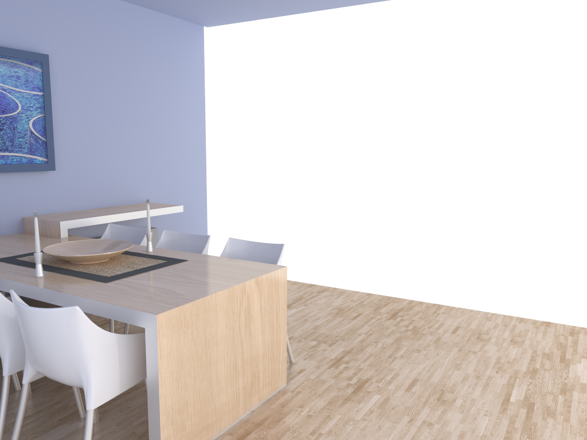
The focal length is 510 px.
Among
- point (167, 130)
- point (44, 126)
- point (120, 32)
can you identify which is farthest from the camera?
point (167, 130)

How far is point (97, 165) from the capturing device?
178 inches

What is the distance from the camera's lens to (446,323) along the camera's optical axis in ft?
13.4

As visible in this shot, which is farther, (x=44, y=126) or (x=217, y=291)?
(x=44, y=126)

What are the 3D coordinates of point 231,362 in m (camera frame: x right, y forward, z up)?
(-0.31, 2.50, -0.70)

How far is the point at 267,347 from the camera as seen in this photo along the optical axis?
2.78 meters

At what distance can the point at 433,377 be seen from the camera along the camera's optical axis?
10.2ft

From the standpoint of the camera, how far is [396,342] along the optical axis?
366cm

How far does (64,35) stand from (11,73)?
633mm

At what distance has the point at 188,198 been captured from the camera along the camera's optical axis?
555 centimetres

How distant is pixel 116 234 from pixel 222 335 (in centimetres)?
192

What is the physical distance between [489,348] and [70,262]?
2817 mm

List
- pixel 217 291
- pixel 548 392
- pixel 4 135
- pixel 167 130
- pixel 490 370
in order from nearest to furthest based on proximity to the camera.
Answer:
1. pixel 217 291
2. pixel 548 392
3. pixel 490 370
4. pixel 4 135
5. pixel 167 130

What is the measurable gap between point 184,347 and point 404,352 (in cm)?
182

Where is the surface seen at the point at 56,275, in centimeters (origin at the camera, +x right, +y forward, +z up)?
(-123, 265, -29)

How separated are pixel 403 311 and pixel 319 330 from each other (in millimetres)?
891

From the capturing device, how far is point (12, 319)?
7.51 feet

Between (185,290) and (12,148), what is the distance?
89.1 inches

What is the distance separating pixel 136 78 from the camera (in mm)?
4808

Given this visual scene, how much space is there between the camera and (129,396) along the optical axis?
2.85 metres

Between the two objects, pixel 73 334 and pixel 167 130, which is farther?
pixel 167 130

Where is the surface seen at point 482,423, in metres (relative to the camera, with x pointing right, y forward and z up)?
(0.96, 2.59, -1.04)

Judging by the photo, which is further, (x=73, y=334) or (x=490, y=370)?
(x=490, y=370)
